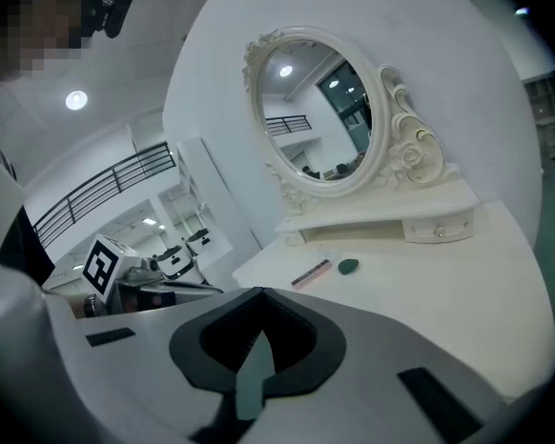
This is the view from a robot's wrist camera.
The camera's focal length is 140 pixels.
[request] What is the true 3D distance from the stick at (310, 273) to pixel (152, 178)? Reply in plain English.
[reply] 392.4 cm or so.
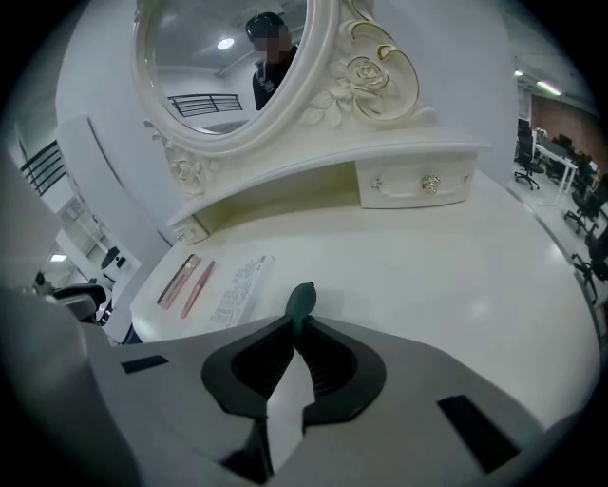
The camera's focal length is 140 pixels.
[request] What is the true 3D distance from the green puff at (300, 299) to pixel (426, 189)? Reply in plain English.
[reply] 19.7 cm or so.
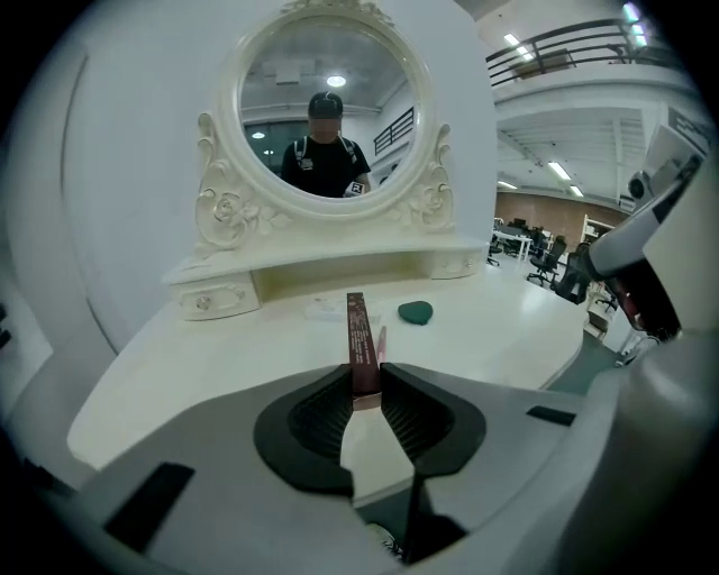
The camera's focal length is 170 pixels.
[request] What is the true 3D distance from pixel (340, 240) to pixel (336, 313)? Reply in plain English.
[reply] 20.0 cm or so.
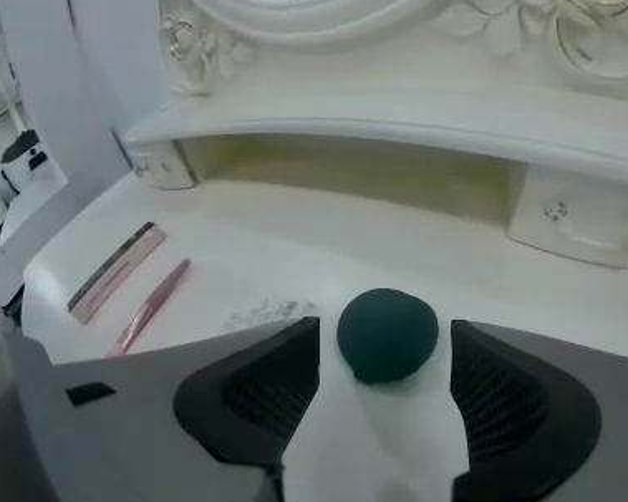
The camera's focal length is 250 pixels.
[request] What is the true 3D distance from pixel (602, 159) to pixel (333, 413)? Reply in plain English.
[reply] 18.8 cm or so.
